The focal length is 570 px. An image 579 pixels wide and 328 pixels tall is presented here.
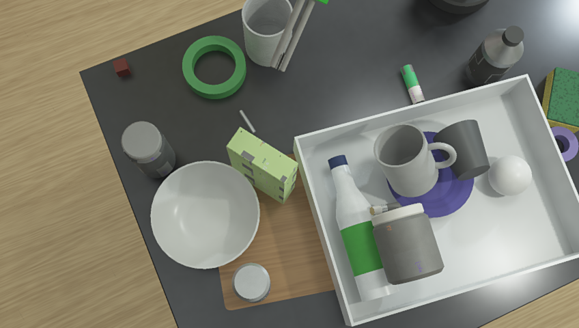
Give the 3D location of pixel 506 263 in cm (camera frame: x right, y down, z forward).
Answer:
(35.4, 16.2, 92.7)

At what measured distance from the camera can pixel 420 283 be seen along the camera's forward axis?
916 millimetres

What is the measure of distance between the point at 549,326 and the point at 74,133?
5.310 ft

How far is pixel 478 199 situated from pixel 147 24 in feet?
4.581

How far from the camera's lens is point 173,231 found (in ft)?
2.999

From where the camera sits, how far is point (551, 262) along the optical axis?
33.76 inches

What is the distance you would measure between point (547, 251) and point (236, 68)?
0.604 metres

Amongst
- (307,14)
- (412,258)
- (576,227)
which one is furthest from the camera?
(576,227)

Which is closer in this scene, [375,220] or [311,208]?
[375,220]

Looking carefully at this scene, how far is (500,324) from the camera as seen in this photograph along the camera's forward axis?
1735 mm

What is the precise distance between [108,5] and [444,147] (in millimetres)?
1515

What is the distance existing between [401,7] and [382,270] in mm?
488

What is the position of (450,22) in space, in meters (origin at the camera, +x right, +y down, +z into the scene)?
(0.294, -0.259, 1.037)

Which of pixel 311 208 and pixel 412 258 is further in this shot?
pixel 311 208

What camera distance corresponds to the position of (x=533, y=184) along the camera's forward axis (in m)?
0.961

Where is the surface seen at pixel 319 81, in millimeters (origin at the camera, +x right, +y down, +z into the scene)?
(52, -145, 1002)

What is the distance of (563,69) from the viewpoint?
98.1 cm

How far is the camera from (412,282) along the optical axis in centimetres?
91.6

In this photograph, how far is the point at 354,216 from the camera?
0.881 metres

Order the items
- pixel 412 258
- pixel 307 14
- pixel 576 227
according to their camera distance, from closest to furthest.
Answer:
1. pixel 307 14
2. pixel 412 258
3. pixel 576 227

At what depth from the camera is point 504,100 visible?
0.998 m

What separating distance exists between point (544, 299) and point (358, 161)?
1.122 m
